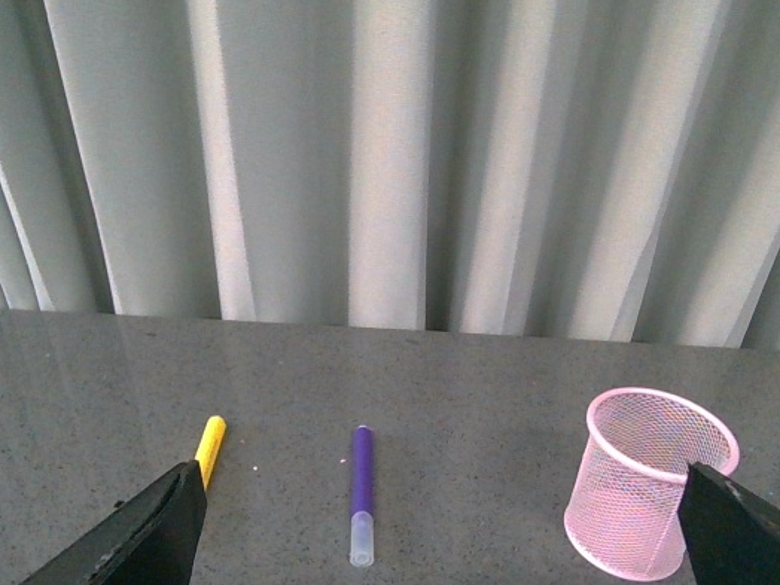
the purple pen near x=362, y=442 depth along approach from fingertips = 31 centimeters.
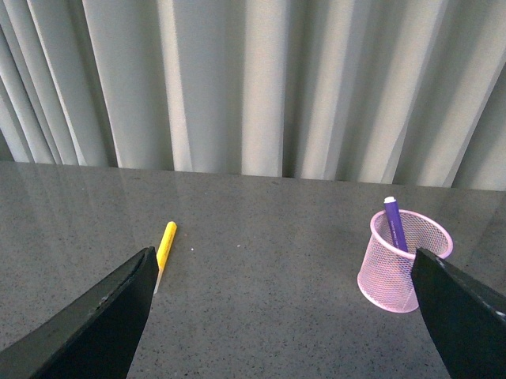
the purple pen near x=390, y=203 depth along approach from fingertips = 25 centimeters.
